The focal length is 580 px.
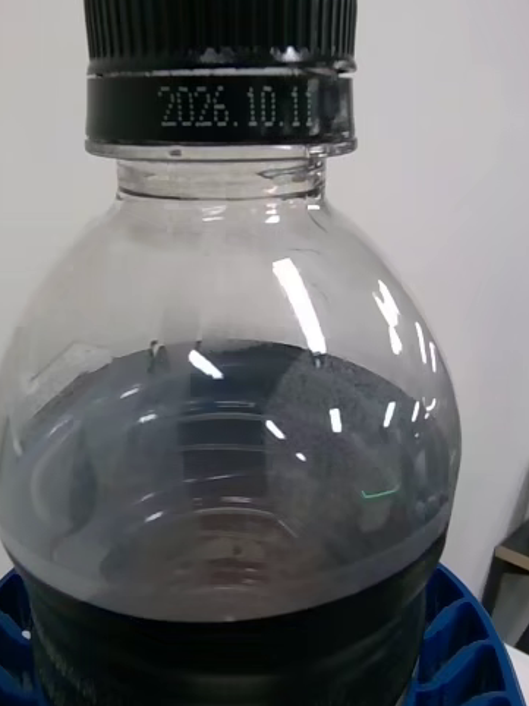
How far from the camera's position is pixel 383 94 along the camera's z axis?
0.508 meters

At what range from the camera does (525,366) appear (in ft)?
3.430

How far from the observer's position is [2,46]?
0.250m

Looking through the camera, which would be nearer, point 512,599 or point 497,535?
point 497,535

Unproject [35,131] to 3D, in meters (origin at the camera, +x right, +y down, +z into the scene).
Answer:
(-0.111, -0.108, 0.273)

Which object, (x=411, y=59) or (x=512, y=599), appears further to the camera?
(x=512, y=599)

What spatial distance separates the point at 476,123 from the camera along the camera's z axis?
0.668 metres

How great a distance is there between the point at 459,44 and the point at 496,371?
1.696ft

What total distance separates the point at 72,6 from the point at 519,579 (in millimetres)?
1603

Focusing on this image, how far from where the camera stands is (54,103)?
276mm

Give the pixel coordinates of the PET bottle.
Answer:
(223,469)

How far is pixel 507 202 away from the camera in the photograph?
795 millimetres

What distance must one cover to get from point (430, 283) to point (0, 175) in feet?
1.746

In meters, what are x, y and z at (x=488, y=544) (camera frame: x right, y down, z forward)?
(0.462, 0.395, 1.207)

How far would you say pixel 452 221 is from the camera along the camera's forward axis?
68.8 centimetres

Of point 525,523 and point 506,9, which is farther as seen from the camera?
point 525,523

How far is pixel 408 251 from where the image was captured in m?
0.627

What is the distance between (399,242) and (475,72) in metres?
0.208
